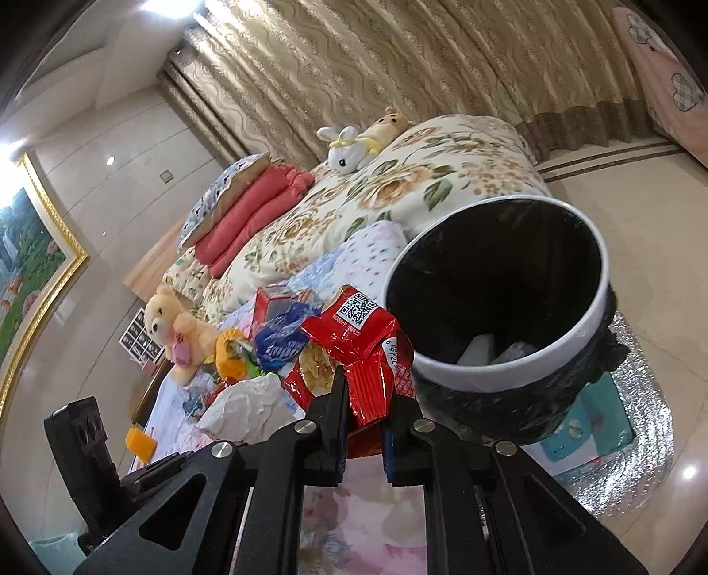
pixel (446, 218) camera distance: 10.7 inches.
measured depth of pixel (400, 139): 28.8 inches.
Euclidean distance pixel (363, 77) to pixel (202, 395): 63.8 inches.
